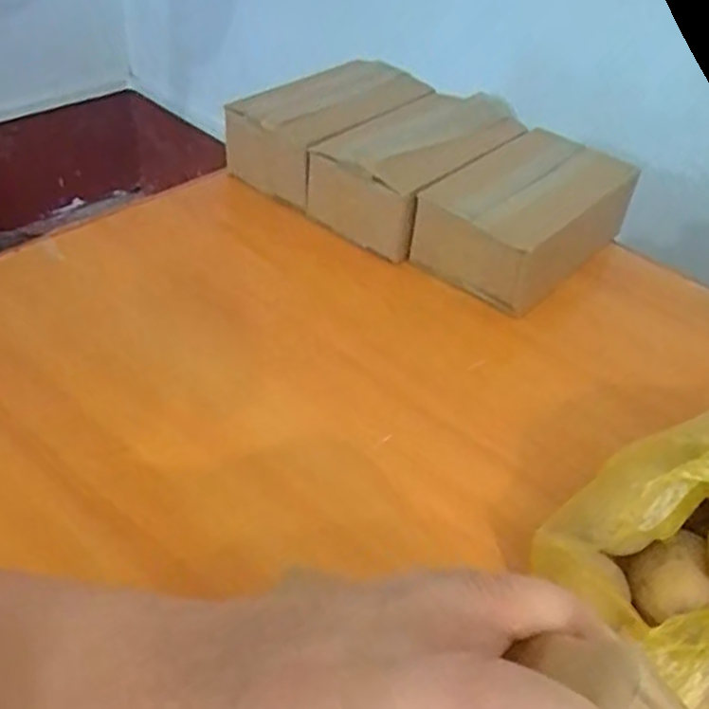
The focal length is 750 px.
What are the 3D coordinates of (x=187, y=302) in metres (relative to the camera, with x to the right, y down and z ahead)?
(-0.141, -0.044, 0.629)

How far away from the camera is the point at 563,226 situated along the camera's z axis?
2.015 ft

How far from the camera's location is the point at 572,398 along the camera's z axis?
55.1cm

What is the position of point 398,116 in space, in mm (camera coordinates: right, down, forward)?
(45, -246, 768)

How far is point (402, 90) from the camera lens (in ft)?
2.624

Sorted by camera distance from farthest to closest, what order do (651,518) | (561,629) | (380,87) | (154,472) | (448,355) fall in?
(380,87) > (448,355) > (154,472) > (651,518) > (561,629)

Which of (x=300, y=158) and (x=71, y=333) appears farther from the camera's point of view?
(x=300, y=158)

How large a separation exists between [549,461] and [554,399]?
0.054 m

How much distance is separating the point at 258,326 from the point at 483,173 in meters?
0.266

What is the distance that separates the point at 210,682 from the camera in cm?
18.2

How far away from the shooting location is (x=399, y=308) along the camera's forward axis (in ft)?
1.987

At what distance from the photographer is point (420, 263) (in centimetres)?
67.2

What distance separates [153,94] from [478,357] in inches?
83.10

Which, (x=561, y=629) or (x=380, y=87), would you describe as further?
(x=380, y=87)

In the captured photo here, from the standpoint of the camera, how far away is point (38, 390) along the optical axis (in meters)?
0.566

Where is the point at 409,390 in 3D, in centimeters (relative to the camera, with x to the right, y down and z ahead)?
(4.0, 2.7, 54.2)

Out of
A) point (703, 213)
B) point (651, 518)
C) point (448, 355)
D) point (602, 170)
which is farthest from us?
point (703, 213)

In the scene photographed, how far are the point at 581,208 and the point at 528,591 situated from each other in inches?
19.89

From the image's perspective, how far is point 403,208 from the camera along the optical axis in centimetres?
64.2

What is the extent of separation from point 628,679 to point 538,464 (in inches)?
14.09

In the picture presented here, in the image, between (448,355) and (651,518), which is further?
(448,355)

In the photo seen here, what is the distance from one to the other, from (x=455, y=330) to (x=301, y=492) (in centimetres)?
19.3

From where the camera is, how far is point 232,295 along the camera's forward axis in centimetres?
62.4
